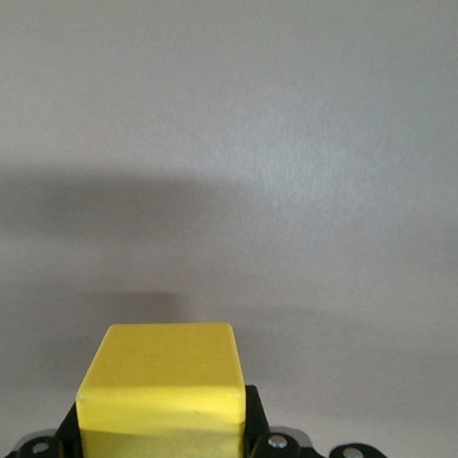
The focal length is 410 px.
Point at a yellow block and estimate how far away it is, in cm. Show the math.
Pixel: (162, 394)
Opposite edges: (78, 416), (244, 416)
Size in the image = 244 - 78 = 166 px
Real size ≈ 5.0 cm
Distance = focal length · real size / size in the image = 410 · 5.0 / 166 = 12.3 cm
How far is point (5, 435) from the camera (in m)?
0.23
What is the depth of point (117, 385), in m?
0.12
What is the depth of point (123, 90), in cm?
20.0
